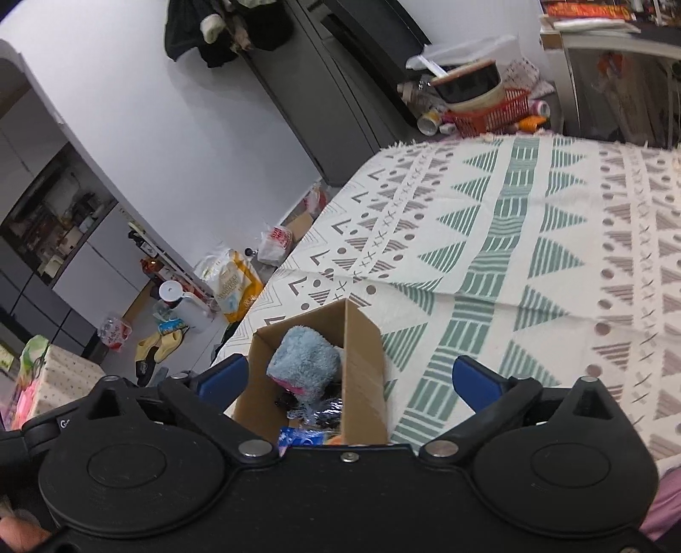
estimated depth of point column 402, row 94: 757 millimetres.
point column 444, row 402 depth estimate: 314 millimetres.
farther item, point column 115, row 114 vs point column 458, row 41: Point column 115, row 114.
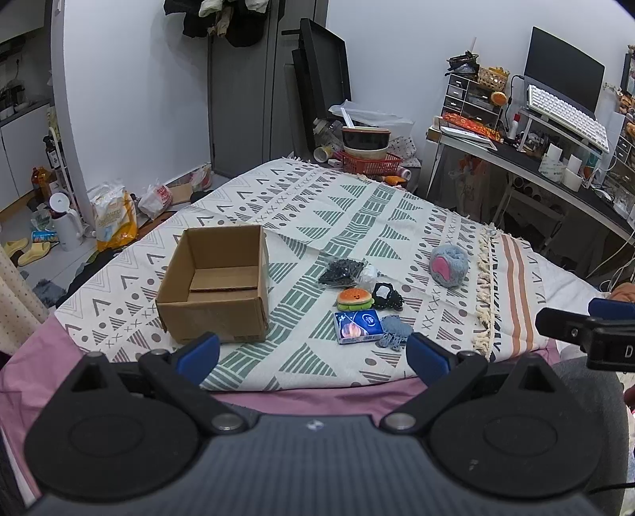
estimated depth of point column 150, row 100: 1217 millimetres.
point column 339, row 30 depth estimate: 1027 millimetres.
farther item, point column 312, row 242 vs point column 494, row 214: Point column 494, row 214.
